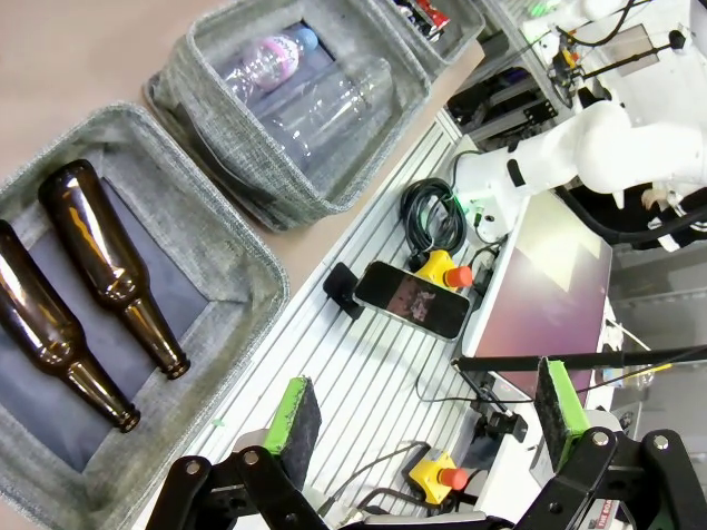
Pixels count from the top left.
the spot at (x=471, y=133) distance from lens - 1969mm
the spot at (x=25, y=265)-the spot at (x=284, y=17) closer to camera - the spot at (x=25, y=265)
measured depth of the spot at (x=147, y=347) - 286mm
